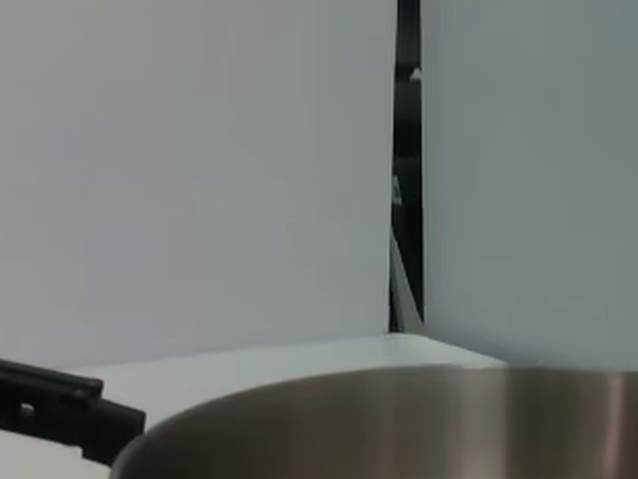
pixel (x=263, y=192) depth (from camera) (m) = 0.923
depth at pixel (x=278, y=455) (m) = 0.422
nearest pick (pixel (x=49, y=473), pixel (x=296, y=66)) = pixel (x=49, y=473)
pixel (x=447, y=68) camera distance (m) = 0.954
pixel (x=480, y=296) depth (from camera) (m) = 0.944
